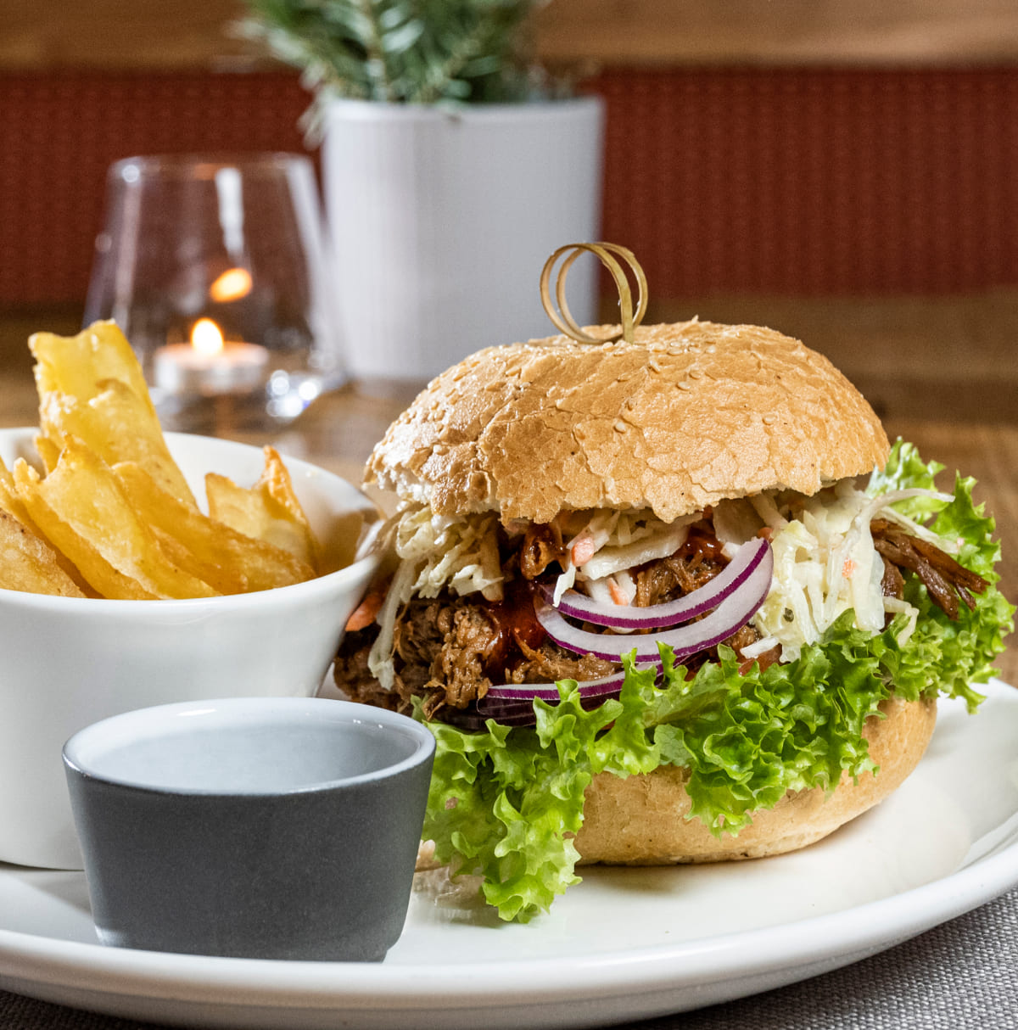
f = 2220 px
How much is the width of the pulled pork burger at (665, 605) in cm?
14.3 cm

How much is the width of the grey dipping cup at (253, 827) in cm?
6.3 cm

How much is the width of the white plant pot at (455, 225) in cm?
13.3 cm

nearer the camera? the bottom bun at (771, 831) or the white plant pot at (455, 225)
The bottom bun

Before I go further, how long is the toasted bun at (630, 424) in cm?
10.9 cm

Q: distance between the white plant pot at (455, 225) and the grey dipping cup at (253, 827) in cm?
57.7 cm

